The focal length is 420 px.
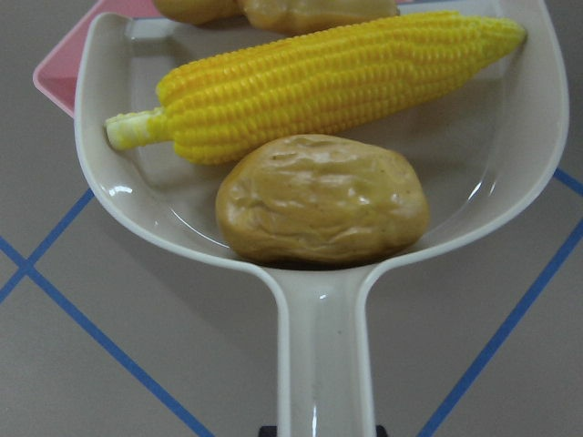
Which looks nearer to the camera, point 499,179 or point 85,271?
point 499,179

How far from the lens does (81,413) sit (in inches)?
16.04

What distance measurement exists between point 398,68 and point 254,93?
66mm

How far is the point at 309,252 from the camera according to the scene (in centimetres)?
16.5

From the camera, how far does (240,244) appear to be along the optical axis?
17.1 cm

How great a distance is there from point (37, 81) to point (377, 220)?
330 mm

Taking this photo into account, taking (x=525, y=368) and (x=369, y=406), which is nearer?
(x=369, y=406)

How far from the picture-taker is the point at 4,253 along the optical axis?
0.437 metres

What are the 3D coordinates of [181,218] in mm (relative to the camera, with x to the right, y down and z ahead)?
(-54, -1, 208)

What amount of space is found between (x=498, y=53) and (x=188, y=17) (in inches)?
6.16

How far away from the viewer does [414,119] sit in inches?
8.68

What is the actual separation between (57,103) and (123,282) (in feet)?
0.580

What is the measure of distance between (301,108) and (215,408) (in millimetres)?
317

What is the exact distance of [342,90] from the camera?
0.620 ft

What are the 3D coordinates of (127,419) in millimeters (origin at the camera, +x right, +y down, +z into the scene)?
(-157, 189, 403)

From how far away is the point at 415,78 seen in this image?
0.195m

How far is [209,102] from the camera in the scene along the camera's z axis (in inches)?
7.15

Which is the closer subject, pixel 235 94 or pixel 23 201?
pixel 235 94

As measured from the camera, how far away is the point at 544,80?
19.6 cm

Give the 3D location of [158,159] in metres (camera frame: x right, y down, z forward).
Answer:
(-0.066, -0.031, 0.211)

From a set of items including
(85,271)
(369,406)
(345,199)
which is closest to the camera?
(369,406)

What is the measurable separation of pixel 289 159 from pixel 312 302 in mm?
58

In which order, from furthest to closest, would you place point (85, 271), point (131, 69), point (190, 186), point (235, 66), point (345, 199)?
point (85, 271), point (131, 69), point (190, 186), point (235, 66), point (345, 199)
